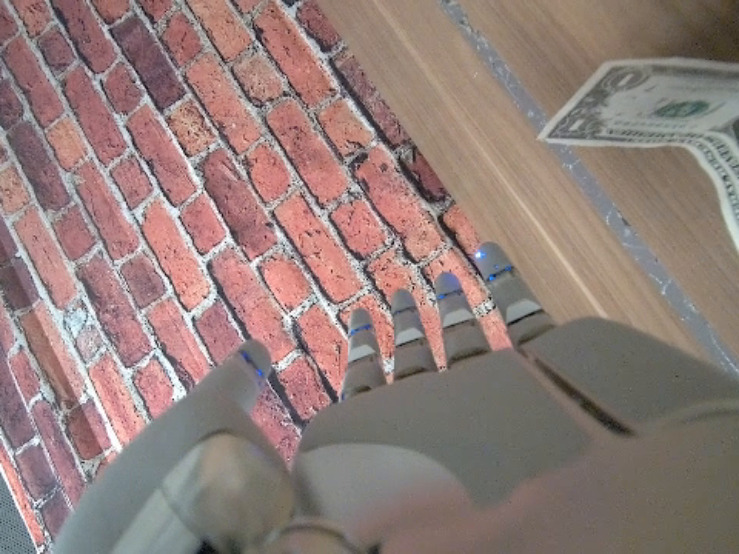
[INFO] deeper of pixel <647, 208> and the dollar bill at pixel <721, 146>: pixel <647, 208>
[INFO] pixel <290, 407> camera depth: 19.5 in
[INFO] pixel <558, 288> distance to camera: 14.9 in
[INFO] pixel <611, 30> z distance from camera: 6.8 in
